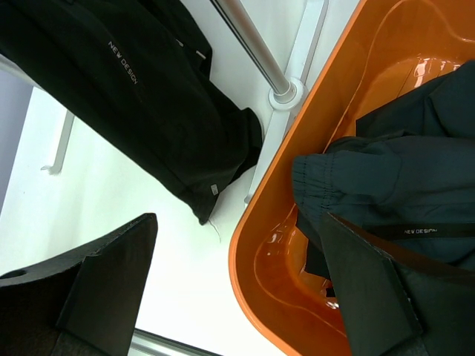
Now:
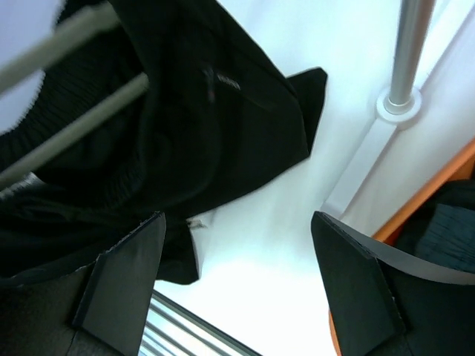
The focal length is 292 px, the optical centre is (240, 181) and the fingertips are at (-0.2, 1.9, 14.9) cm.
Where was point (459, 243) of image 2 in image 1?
[317, 184]
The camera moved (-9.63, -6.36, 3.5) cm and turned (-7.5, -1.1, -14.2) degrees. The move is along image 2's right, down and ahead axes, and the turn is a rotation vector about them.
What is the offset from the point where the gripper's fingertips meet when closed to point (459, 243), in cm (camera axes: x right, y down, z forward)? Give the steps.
Match in image 1: (317, 184)
Lens distortion: small
Corrected for the turn = (317, 184) rotated by (7.5, 1.1, 14.2) degrees = (325, 166)
Disparity in x = 325 - 459 = -134 px
Pixels from centre = 325 - 240 = 85 px
Depth = (focal length * move right - pixels from centre * move ahead) / disparity = (292 * (-9.63) - 85 * 3.5) / (-134) = (-2811.96 - 297.5) / (-134) = -3109.46 / (-134) = 23.2 cm
Right of the camera: about 17.7 cm
Down from the camera: about 5.0 cm
Offset = (right, down, depth) - fingertips = (17.7, 5.0, 23.2) - (-0.2, 1.9, 14.9) = (17.9, 3.1, 8.3) cm
If I closed now, would that point be between the fingertips? no
